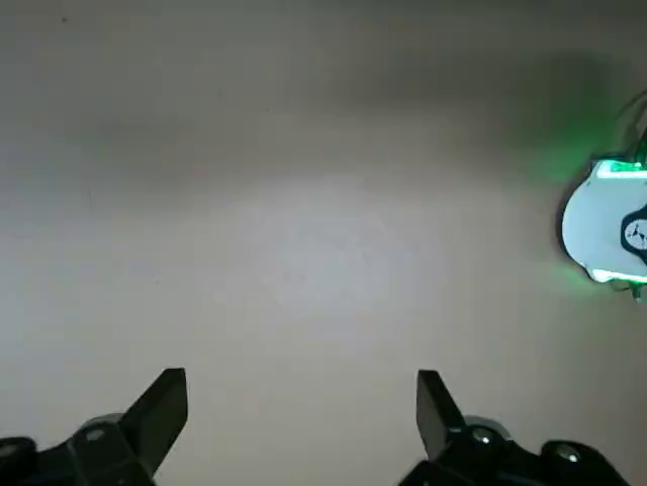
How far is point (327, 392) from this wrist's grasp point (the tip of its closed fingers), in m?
0.424

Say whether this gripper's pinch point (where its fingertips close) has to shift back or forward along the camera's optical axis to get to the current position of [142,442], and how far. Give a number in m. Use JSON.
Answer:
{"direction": "back", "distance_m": 0.047}

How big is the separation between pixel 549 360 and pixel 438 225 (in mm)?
312

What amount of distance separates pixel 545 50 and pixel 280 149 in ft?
1.330

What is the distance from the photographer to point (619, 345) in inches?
26.29

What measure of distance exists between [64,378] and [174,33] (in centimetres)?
42.5

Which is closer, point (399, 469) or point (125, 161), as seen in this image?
point (125, 161)

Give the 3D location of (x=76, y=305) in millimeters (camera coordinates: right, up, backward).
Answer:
(-294, -67, -459)

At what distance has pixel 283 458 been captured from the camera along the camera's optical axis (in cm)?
55.2

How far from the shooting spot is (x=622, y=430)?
0.698 meters

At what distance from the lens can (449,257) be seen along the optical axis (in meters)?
0.566

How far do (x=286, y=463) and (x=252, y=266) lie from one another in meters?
0.289

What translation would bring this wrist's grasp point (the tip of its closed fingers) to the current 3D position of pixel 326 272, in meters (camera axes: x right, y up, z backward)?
(0.009, 0.018, -0.369)

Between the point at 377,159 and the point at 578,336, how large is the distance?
0.456 m

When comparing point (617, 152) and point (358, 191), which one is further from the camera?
point (617, 152)

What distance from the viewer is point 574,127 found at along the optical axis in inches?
22.91

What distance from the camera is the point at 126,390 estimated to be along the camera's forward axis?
48.7 cm

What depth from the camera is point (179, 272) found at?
0.481 meters

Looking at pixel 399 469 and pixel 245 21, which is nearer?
pixel 245 21

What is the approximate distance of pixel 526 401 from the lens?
0.639 meters

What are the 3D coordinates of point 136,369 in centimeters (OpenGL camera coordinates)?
(-23.5, -15.0, -48.7)

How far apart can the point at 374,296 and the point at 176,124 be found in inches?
13.16

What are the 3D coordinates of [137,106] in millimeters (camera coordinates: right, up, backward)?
(-213, 161, -443)

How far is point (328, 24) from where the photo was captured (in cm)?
47.8

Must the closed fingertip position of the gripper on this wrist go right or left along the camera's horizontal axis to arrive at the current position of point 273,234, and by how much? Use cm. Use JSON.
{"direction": "left", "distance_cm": 5.8}

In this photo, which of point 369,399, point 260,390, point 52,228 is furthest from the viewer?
point 369,399

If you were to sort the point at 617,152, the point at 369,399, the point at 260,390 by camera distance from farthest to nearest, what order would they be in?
the point at 617,152 > the point at 369,399 > the point at 260,390
